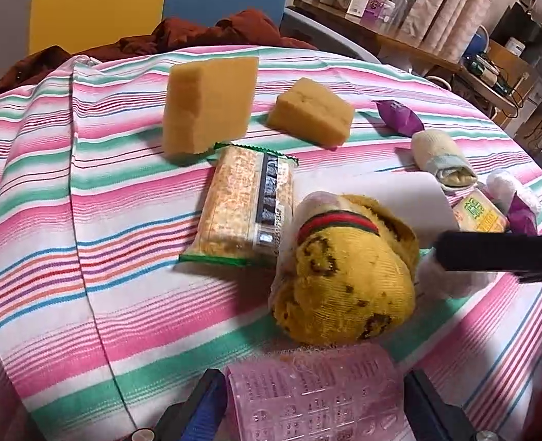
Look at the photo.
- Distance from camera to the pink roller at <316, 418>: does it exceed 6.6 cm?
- yes
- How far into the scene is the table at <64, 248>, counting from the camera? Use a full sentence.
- The table at <64, 248> is at a depth of 14.8 cm.
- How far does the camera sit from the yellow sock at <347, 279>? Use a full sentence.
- In camera coordinates, the yellow sock at <347, 279> has a depth of 10.9 cm.
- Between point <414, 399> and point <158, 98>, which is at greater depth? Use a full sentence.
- Of the pair point <414, 399> and point <158, 98>, the one farther out is point <158, 98>.
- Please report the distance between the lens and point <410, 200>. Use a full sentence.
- The depth of point <410, 200> is 18.3 cm.
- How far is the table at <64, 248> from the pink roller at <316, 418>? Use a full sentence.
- The real-world distance between the table at <64, 248> and the pink roller at <316, 418> is approximately 15.2 cm.
